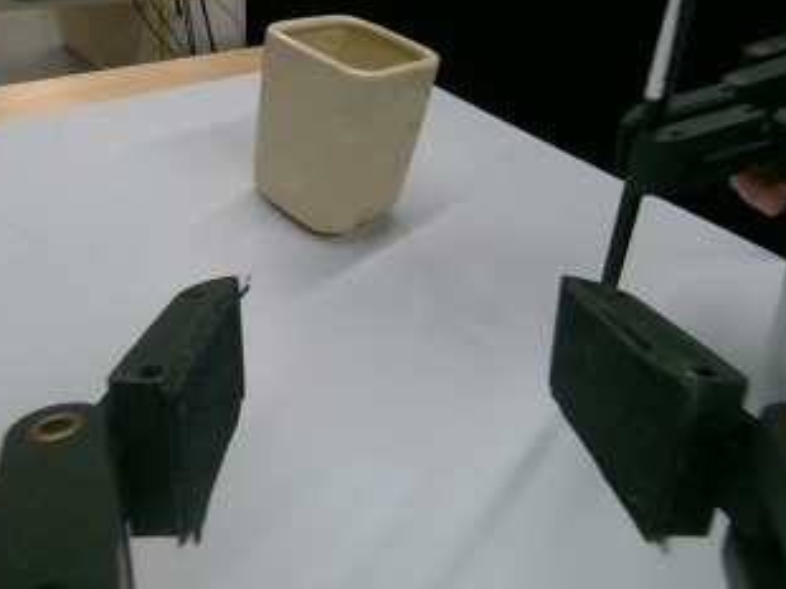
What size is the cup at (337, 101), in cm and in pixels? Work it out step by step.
True span ≈ 13.3 cm
Opposite edges: (304, 223), (360, 18)
Apparent span = √((360 - 304)² + (223 - 18)²) = 213 px
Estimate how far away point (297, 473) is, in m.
0.226
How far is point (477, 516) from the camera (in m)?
0.226
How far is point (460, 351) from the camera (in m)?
0.296
